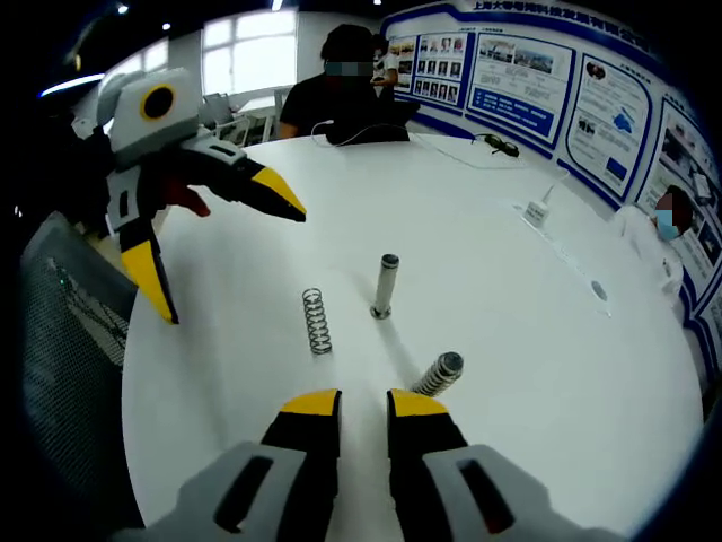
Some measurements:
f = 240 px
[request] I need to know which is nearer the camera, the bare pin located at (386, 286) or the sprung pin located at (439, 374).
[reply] Should be the sprung pin.
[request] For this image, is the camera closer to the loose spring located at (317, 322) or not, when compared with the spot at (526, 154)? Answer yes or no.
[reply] Yes.
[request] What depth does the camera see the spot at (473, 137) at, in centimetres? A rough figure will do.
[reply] It's roughly 217 centimetres from the lens.
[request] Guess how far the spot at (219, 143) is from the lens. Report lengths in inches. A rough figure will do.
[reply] Around 6 inches.
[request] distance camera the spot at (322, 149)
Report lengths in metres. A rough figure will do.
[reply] That's 0.48 metres.
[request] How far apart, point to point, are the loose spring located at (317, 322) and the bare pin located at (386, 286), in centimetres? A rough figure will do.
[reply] Close to 6 centimetres.
